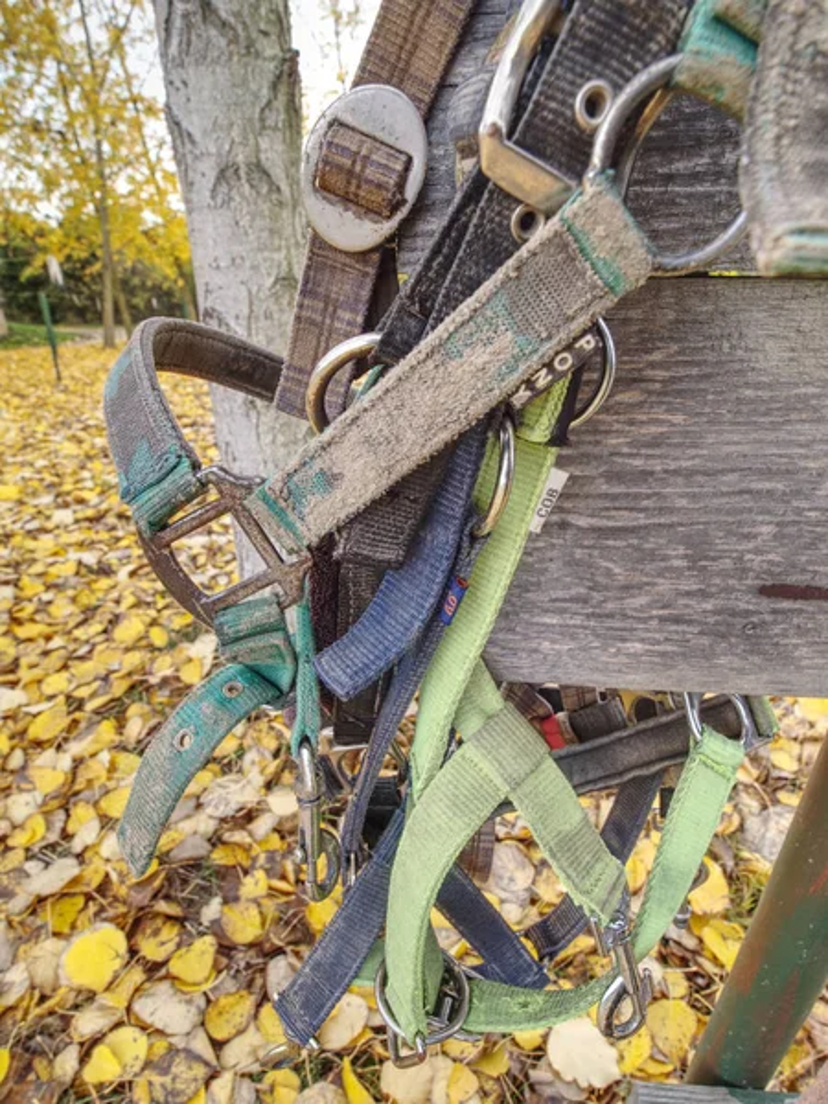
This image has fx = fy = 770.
Q: Give me the depth of the small fabric tag at (549,497). (Unit: inches) Answer in a sentence.
A: Looking through the camera, the small fabric tag at (549,497) is about 12.5 inches away.
Q: Give me the depth of the oval metal plate. (Unit: inches) Answer in a sentence.
A: Looking through the camera, the oval metal plate is about 10.6 inches away.
Q: Give me the depth of the carabiner clip at (313,828). (Unit: inches) Answer in a sentence.
A: Looking through the camera, the carabiner clip at (313,828) is about 14.1 inches away.
Q: Give me the depth of the d-ring at (611,142). (Unit: inches) Answer in a sentence.
A: Looking through the camera, the d-ring at (611,142) is about 9.0 inches away.
Q: Give me the depth of point (437,608). (Unit: inches) Tell me briefly.
A: Looking through the camera, point (437,608) is about 12.6 inches away.
Q: Give me the depth of point (718,19). (Unit: inches) Tell me briefly.
A: Looking through the camera, point (718,19) is about 8.5 inches away.
Q: Okay, point (716,558) versus point (431,273): which one's closer to the camera? Answer in a sentence.
A: When point (716,558) and point (431,273) are compared by distance to the camera, the closer is point (431,273).
